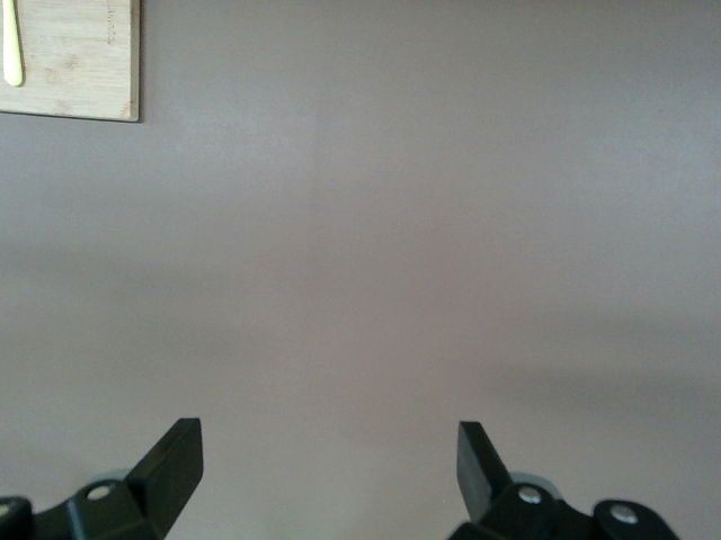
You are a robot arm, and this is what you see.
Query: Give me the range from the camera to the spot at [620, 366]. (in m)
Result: roughly 0.519 metres
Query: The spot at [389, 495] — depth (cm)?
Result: roughly 59.0 centimetres
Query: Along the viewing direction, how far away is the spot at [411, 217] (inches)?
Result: roughly 20.8 inches
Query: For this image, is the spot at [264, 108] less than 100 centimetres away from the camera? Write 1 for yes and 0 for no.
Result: 1
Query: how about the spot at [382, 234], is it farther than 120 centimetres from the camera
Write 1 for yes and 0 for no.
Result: 0
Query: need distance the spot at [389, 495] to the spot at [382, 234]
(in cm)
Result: roughly 35.5 centimetres
